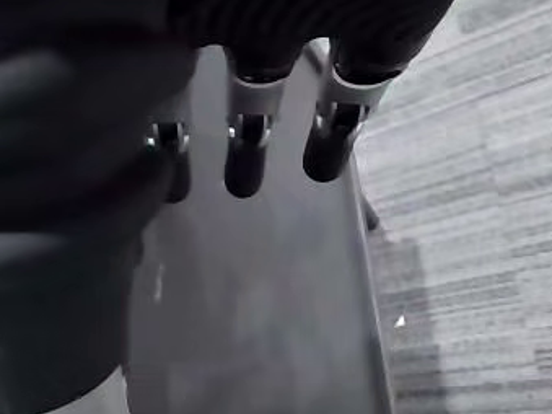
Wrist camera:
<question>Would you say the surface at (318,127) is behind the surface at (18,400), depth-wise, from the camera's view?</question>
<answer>yes</answer>
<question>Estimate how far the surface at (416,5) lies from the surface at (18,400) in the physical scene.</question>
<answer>about 81 mm</answer>
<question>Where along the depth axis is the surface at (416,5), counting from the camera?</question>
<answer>about 86 mm</answer>
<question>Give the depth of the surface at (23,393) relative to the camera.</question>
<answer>about 52 mm</answer>
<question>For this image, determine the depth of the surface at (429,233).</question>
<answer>about 693 mm</answer>
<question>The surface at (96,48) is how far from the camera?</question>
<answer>about 46 mm</answer>
